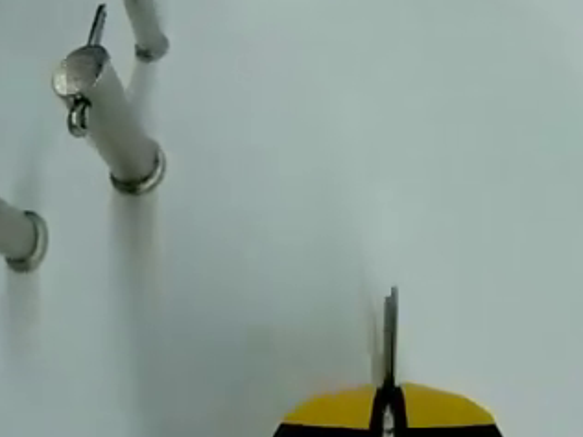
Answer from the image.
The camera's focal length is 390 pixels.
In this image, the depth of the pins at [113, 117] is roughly 4 inches.
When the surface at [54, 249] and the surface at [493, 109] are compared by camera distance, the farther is the surface at [493, 109].
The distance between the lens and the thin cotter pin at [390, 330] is 5 inches.
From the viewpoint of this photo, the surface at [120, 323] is 5 inches away.
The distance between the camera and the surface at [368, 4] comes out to 8 inches.
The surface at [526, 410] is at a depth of 5 inches.
